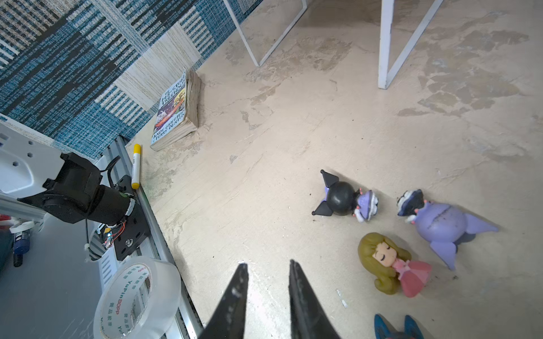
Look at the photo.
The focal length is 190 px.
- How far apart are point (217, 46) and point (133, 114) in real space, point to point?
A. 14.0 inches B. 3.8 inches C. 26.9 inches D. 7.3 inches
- A.
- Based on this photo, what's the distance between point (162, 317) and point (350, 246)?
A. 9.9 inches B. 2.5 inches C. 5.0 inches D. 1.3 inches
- A.
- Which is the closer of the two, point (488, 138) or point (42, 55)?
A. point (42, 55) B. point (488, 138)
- B.
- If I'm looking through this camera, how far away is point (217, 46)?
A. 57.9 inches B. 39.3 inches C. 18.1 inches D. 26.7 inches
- D.
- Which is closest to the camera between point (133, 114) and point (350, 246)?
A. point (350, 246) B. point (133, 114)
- A.
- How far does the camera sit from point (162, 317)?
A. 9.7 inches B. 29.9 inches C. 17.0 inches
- A.
